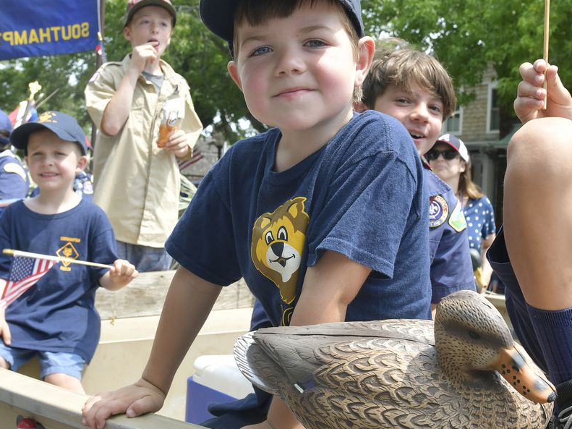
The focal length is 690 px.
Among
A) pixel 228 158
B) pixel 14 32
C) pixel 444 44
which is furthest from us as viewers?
pixel 444 44

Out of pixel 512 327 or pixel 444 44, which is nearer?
pixel 512 327

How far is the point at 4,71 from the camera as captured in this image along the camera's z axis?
66.3 feet

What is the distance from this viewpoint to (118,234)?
4.04 m

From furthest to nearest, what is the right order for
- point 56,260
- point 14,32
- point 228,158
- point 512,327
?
point 14,32, point 56,260, point 512,327, point 228,158

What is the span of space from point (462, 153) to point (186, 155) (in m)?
1.62

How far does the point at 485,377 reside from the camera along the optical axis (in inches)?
40.5

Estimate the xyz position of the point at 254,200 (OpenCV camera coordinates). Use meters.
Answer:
(-0.07, -0.04, 1.65)

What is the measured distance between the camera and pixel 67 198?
3.22 m

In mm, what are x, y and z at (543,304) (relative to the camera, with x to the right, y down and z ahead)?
(558, 195, 1501)

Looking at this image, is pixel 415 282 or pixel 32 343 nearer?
pixel 415 282

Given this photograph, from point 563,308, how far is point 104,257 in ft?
7.05

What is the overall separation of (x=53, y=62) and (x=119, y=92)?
55.0 feet

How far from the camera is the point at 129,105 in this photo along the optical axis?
396 centimetres

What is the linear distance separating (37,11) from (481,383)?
5502 millimetres

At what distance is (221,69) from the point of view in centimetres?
1739

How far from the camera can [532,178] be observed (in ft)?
4.69

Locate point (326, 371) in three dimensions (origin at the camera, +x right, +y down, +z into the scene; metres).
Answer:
(0.06, 0.24, 1.06)

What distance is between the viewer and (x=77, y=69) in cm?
1932

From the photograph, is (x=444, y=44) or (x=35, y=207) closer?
(x=35, y=207)

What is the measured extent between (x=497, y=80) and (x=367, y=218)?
41.5 feet

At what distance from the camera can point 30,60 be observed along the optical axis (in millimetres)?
19407

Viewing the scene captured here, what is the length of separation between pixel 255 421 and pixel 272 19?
95 cm
